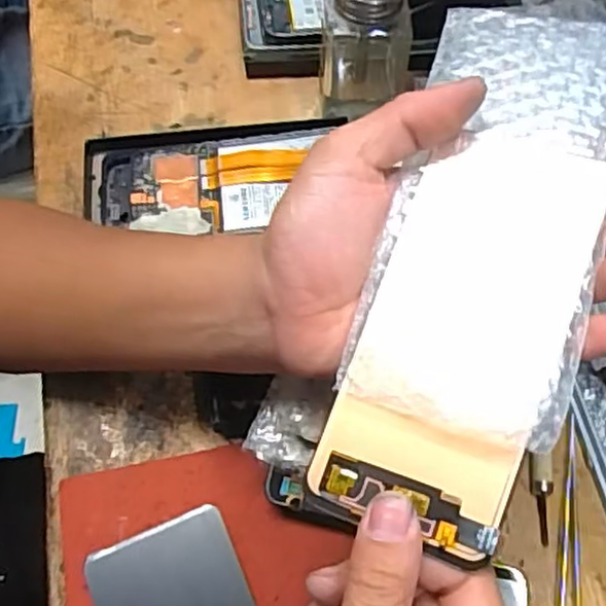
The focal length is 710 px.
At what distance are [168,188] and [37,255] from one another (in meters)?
0.105

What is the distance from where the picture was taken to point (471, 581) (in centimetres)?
24.8

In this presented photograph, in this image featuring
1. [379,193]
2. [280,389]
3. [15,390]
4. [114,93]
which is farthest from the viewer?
[15,390]

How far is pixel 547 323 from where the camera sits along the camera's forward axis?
25.4 centimetres

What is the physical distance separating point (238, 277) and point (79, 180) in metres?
0.216

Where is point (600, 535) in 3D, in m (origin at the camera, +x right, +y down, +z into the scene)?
(0.151, 0.118, 0.360)

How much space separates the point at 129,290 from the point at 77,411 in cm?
10.0

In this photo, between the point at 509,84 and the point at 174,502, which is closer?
the point at 509,84

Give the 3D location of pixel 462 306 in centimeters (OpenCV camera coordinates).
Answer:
(6.0, 0.1, 26.9)

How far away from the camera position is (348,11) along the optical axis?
412mm

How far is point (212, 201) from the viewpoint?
1.398 ft

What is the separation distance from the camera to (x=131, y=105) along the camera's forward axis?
491 millimetres

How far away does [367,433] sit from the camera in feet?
0.879

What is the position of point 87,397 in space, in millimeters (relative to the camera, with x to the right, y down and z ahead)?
(-118, 52, 390)

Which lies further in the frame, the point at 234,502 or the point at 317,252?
the point at 234,502

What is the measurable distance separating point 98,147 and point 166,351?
0.198 m

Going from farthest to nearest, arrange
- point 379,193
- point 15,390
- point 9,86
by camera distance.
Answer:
point 15,390 → point 9,86 → point 379,193

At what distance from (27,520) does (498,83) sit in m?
0.404

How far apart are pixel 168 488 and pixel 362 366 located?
147 millimetres

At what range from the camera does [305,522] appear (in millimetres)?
356

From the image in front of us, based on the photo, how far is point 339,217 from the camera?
274 mm

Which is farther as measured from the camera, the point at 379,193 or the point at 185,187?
the point at 185,187

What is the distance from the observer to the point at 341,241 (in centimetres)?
27.5
